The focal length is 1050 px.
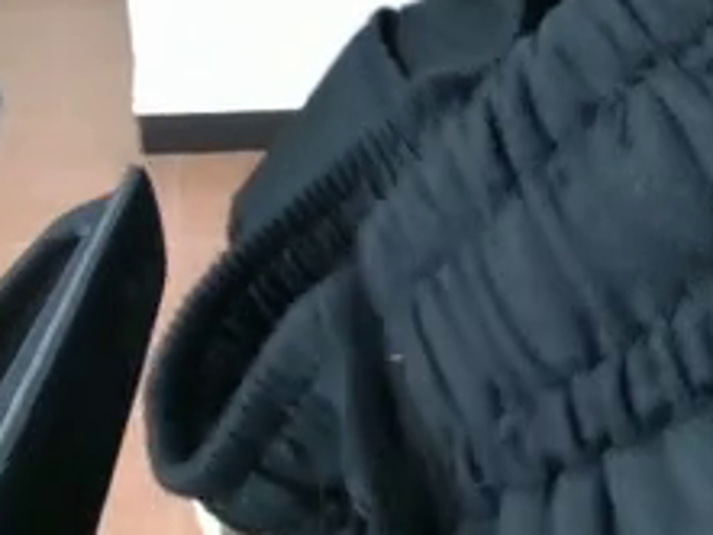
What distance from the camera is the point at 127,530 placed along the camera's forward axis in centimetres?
139.2

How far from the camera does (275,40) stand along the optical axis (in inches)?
75.38

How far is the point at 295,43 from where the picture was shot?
6.314 feet

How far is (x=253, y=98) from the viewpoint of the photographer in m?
1.950

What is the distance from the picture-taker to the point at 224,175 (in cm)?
193.8
